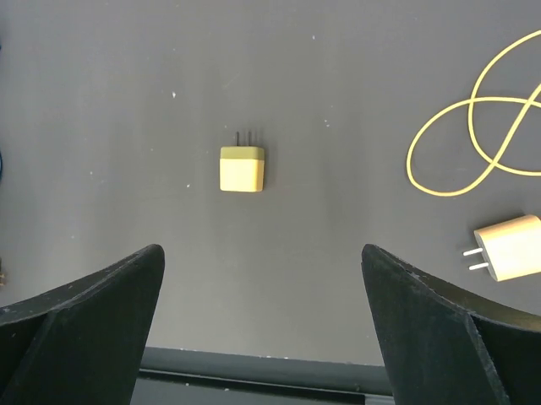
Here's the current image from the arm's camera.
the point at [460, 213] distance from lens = 11.4 inches
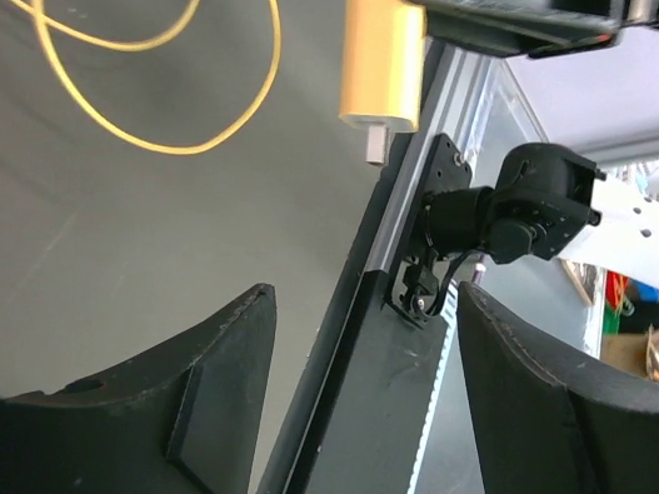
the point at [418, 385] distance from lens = 17.4 inches
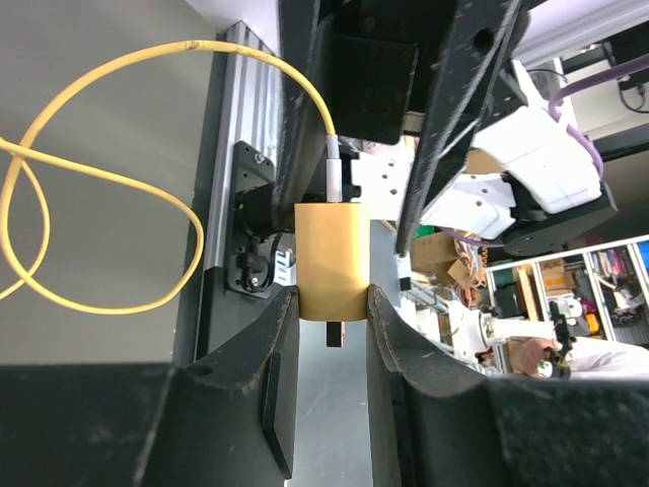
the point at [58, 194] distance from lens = 12.2 inches
